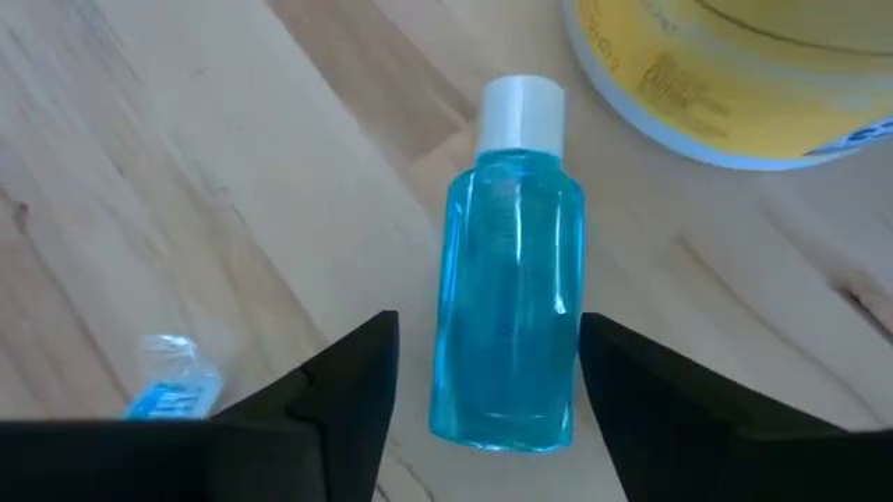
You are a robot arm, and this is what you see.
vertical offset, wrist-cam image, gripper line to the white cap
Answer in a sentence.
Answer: In gripper coordinates, the vertical delta from the gripper's pointing axis to the white cap is 4.5 cm up.
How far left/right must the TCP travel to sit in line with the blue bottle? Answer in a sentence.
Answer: The sideways correction needed to align the end effector with the blue bottle is 0.4 cm to the right.
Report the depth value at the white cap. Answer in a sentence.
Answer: From the lens, the white cap is about 10.6 cm away.
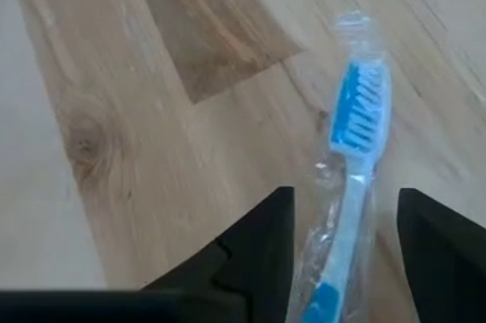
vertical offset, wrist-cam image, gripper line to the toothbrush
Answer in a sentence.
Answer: In gripper coordinates, the vertical delta from the gripper's pointing axis to the toothbrush is 1.7 cm up.
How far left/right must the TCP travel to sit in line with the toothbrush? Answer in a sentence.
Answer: The sideways correction needed to align the end effector with the toothbrush is 0.7 cm to the right.
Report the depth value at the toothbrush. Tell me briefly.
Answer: From the lens, the toothbrush is about 13.0 cm away.
